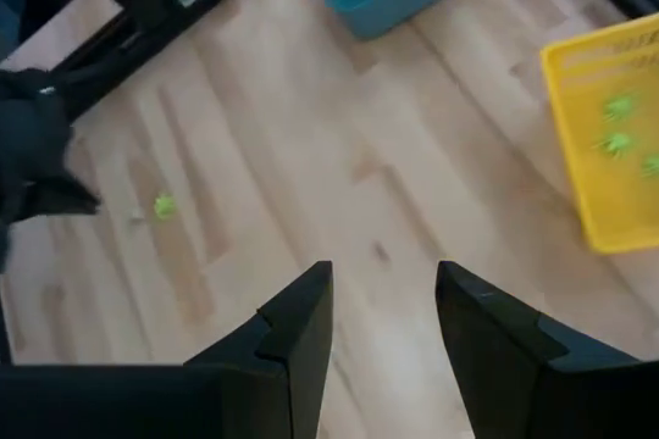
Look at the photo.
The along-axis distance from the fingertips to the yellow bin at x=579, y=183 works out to 15.8cm.
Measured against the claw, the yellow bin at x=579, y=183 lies right.
